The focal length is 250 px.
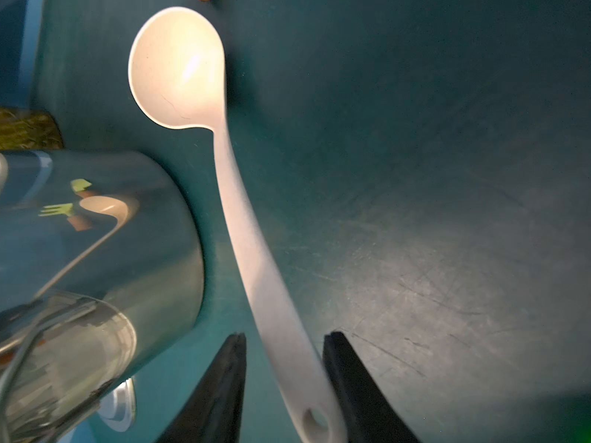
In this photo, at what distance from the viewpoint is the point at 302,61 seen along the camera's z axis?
0.607ft

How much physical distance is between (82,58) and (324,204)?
40.6cm

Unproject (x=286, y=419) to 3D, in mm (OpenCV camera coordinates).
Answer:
(-10, 185, 260)

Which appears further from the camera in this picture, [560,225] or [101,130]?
[101,130]

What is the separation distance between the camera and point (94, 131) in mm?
343

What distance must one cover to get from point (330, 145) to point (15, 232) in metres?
0.224

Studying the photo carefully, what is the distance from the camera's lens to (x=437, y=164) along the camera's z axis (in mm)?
159

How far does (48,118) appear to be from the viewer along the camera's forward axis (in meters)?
0.395

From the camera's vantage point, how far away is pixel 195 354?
1.053 feet

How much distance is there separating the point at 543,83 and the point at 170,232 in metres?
0.283

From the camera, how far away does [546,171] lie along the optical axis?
0.138m

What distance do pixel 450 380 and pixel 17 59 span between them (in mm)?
731

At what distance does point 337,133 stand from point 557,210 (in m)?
0.127

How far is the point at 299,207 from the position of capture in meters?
0.209

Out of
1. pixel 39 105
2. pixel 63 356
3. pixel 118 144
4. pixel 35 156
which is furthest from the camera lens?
pixel 39 105

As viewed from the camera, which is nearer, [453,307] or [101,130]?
[453,307]

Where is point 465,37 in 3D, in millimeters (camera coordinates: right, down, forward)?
(94, -96, 141)

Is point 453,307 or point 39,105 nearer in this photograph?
point 453,307

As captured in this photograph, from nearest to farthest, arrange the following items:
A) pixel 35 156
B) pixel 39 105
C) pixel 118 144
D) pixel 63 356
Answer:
pixel 63 356, pixel 35 156, pixel 118 144, pixel 39 105

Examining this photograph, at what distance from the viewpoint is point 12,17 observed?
0.354m

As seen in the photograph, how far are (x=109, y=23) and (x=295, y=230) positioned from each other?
336 mm

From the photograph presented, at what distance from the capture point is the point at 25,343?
14.5cm

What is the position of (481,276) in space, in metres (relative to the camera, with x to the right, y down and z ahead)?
(0.112, 0.031, 0.160)
